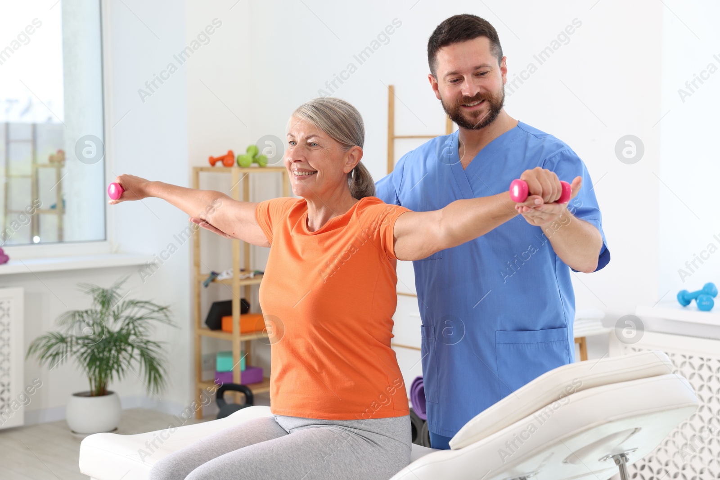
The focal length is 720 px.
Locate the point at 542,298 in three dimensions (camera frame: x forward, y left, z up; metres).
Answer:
(1.60, -0.41, -0.13)

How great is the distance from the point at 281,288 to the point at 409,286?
203cm

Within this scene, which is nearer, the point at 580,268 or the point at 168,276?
the point at 580,268

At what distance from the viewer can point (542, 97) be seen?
9.73ft

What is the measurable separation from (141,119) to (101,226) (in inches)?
28.0

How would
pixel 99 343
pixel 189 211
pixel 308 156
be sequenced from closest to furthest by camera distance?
pixel 308 156 → pixel 189 211 → pixel 99 343

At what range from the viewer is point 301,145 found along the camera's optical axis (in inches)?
61.2

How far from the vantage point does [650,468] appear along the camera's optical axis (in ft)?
9.05

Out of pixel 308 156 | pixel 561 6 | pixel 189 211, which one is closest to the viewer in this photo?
pixel 308 156

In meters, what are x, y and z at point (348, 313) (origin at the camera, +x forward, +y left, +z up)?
(1.43, 0.02, -0.15)

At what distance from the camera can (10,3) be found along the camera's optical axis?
393 centimetres

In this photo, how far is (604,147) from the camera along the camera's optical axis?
281cm

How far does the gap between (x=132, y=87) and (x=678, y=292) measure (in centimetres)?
311

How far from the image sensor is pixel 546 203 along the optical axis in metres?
1.13

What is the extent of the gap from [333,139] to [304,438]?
24.7 inches

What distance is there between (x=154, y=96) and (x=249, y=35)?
0.67 meters

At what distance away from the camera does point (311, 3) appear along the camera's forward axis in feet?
12.8

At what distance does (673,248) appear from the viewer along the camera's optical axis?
2816 mm

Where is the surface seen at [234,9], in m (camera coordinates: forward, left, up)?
(4.17, 0.73, 1.34)

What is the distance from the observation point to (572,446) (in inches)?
49.3

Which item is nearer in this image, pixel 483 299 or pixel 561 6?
pixel 483 299

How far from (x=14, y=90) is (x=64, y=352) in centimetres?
150

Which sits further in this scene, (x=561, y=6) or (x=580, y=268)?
(x=561, y=6)
